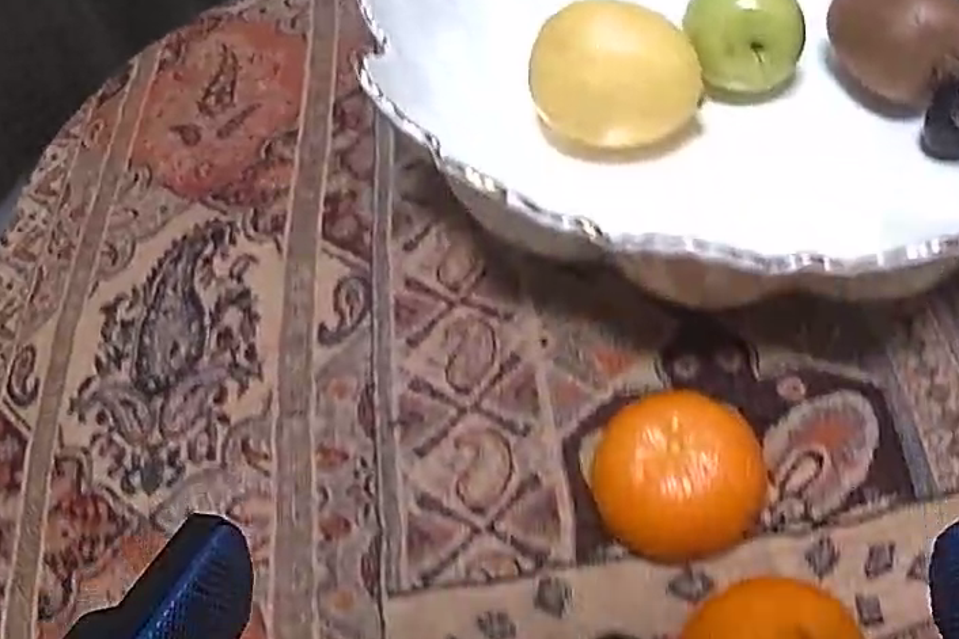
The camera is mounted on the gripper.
- The brown kiwi should sit in the middle of the final image. Trimming is not allowed, only adding canvas: which side, left or right?
Options: right | left
- right
- To shift a zoomed-in viewing window from the lemon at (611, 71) over to the brown kiwi, would the window move left or right?
Options: left | right
- right
- If you faced the camera, which of your ears, right or left, would be nearer to the apple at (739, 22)?
Options: right | left
- left
